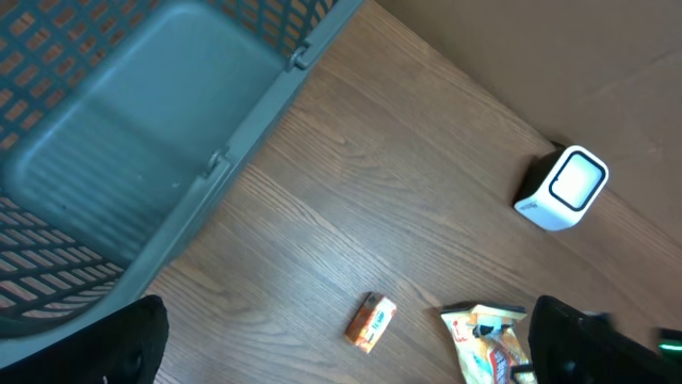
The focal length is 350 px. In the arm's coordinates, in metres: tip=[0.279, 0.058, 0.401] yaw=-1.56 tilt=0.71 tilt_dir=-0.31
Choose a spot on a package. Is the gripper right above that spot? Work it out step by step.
Package: at (375, 314)
Going straight down, the gripper lands at: (263, 276)
Offset right in the picture ≈ 0.153 m
Offset up in the picture ≈ -0.049 m
Picture right, in the arm's axes = (cos(yaw), sin(yaw)) = (cos(-1.56), sin(-1.56)) = (0.011, -1.000)
Picture up, in the arm's axes = (-sin(yaw), cos(yaw)) = (1.000, 0.011)
Move = offset right * picture right + offset up * picture up = 0.153 * (0.011, -1.000) + (-0.049) * (1.000, 0.011) = (-0.047, -0.154) m
New position = tip + move = (0.279, 0.058) + (-0.047, -0.154) = (0.232, -0.096) m
Length of the move = sqrt((-0.047)^2 + (-0.154)^2) = 0.161 m
Lined up (within 0.02 m)? 0.161 >= 0.02, so no
